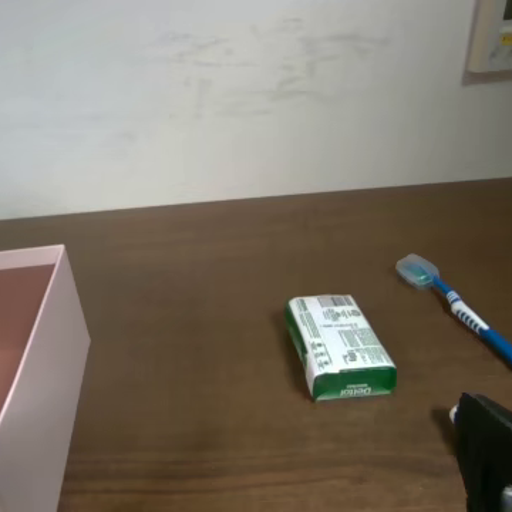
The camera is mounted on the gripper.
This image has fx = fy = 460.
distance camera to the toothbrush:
339mm
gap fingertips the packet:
245mm
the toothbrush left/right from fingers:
right by 207mm
